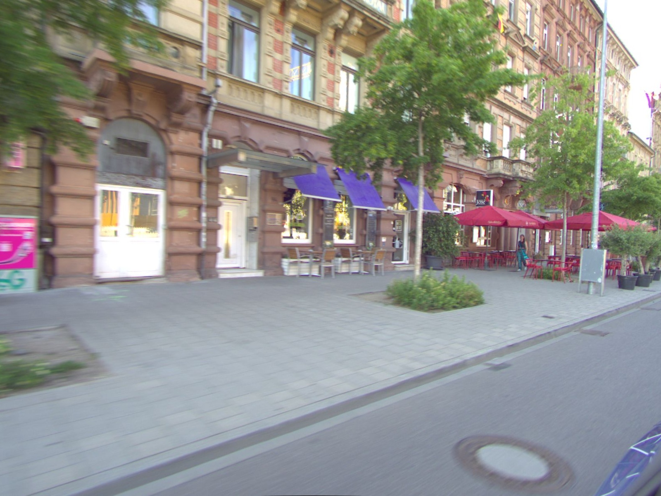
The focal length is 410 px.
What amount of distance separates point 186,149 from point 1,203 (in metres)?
3.96

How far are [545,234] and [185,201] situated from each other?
82.7 feet

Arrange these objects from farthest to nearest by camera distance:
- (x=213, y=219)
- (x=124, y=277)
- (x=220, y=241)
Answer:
1. (x=220, y=241)
2. (x=213, y=219)
3. (x=124, y=277)

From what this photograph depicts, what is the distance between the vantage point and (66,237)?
27.6 ft

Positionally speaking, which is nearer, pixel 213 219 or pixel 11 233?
pixel 11 233

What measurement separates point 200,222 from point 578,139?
45.6ft

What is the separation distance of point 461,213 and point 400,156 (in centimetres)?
965

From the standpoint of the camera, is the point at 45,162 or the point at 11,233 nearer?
the point at 11,233

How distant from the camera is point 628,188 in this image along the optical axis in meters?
23.6

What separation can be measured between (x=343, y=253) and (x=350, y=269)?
600mm

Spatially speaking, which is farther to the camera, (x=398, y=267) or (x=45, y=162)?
(x=398, y=267)

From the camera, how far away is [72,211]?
27.8ft

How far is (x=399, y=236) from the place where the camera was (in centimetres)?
1758

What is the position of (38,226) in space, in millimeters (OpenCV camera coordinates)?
(-5961, -416, 8125)

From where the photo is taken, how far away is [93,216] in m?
8.66

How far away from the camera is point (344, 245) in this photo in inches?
585

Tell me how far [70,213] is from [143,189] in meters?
1.77

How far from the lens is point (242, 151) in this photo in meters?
9.47

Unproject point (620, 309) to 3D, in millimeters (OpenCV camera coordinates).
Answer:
(6742, 1367, 9842)

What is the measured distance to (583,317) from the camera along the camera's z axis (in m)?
8.12

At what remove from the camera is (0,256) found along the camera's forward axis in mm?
7324

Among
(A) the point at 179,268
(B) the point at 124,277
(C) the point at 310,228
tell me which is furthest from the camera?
(C) the point at 310,228

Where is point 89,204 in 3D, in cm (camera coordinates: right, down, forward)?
(-523, -91, 868)
